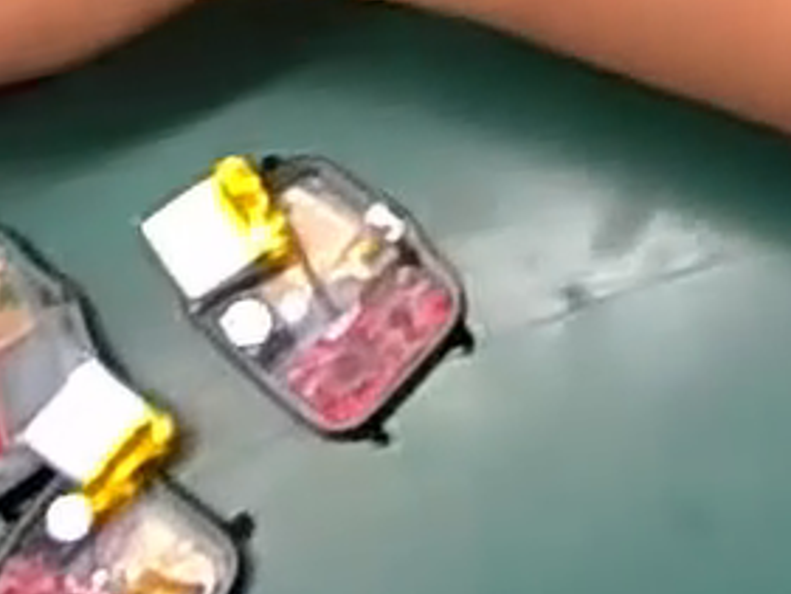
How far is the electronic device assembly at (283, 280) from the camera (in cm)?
36.0
